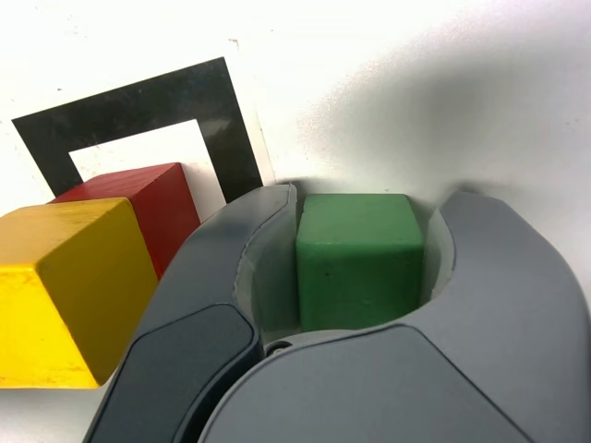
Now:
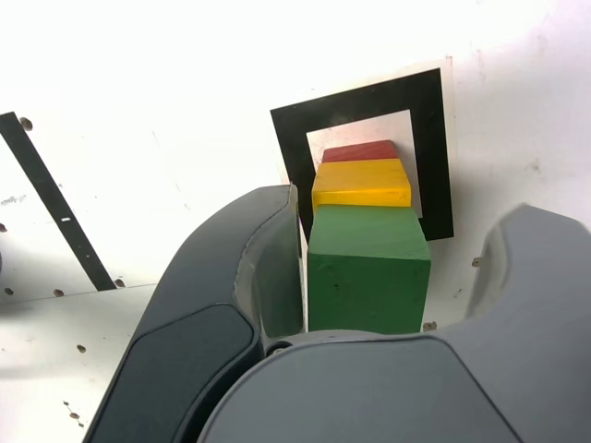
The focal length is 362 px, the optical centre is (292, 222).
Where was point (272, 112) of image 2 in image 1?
[16, 122]
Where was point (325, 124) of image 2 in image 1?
[89, 140]
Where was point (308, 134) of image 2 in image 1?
[72, 154]
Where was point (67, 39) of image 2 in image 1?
out of view
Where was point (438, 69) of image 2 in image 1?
[221, 59]
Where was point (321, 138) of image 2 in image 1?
[90, 160]
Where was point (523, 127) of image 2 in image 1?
[357, 145]
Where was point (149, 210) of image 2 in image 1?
out of view
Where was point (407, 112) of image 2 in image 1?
[194, 123]
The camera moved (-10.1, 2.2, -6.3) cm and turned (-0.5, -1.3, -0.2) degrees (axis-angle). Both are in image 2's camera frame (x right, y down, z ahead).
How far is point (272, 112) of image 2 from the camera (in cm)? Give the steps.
In image 1: (16, 122)
Lens distortion: small
With the camera's turn undone = (16, 122) rotated by (0.5, 1.3, 0.2) degrees = (28, 119)
Disparity in x = 28 - 272 = -244 px
Pixels from centre = 28 - 292 = -264 px
Depth = (focal length * move right - pixels from centre * move ahead) / disparity = (362 * (-10.1) - (-264) * (-6.3)) / (-244) = (-3656.2 - 1663.2) / (-244) = -5319.4 / (-244) = 21.8 cm
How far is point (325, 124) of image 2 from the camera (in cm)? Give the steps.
In image 1: (89, 140)
Lens distortion: small
With the camera's turn undone = (89, 140) rotated by (0.5, 1.3, 0.2) degrees = (100, 137)
Disparity in x = 100 - 325 = -225 px
Pixels from centre = 100 - 292 = -192 px
Depth = (focal length * move right - pixels from centre * move ahead) / disparity = (362 * (-10.1) - (-192) * (-6.3)) / (-225) = (-3656.2 - 1209.6) / (-225) = -4865.8 / (-225) = 21.6 cm
